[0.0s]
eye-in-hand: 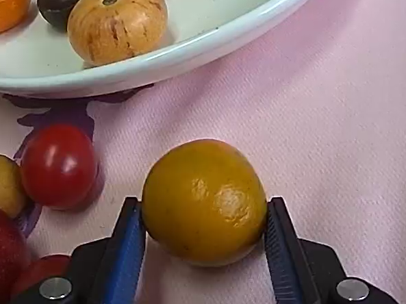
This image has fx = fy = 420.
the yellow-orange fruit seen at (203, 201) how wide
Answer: 1.3 inches
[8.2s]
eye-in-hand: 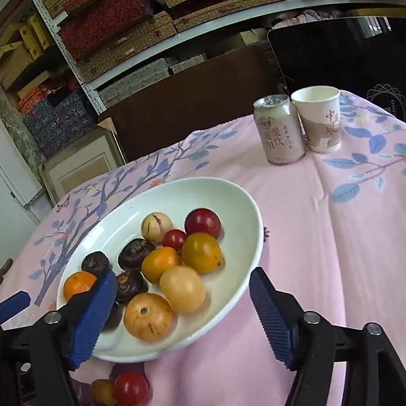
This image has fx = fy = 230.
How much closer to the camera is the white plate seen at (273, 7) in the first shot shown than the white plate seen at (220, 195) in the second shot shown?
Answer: 5.5 inches
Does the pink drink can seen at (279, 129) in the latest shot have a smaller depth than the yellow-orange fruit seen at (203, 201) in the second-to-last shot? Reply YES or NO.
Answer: NO
